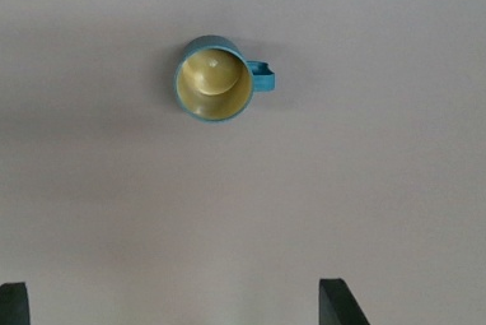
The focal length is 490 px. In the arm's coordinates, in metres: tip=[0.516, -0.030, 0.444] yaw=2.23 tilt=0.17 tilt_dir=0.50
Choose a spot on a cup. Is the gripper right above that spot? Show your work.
Cup: pixel (219, 82)
Where the gripper would land: (203, 59)
Gap right in the picture ≈ 0.019 m
Gap up in the picture ≈ -0.028 m
Picture right, in the arm's axes = (cos(yaw), sin(yaw)) = (cos(2.23), sin(2.23)) = (-0.612, 0.790)
Picture up, in the arm's axes = (-sin(yaw), cos(yaw)) = (-0.790, -0.612)
Move = gap right × picture right + gap up × picture up = 0.019 × (-0.612, 0.790) + (-0.028) × (-0.790, -0.612) = (0.010, 0.032) m
New position = tip + move = (0.516, -0.030) + (0.010, 0.032) = (0.526, 0.002) m
Length of the move = √(0.010² + 0.032²) = 0.034 m
Lined up (within 0.02 m)? 0.034 ≥ 0.02, so no
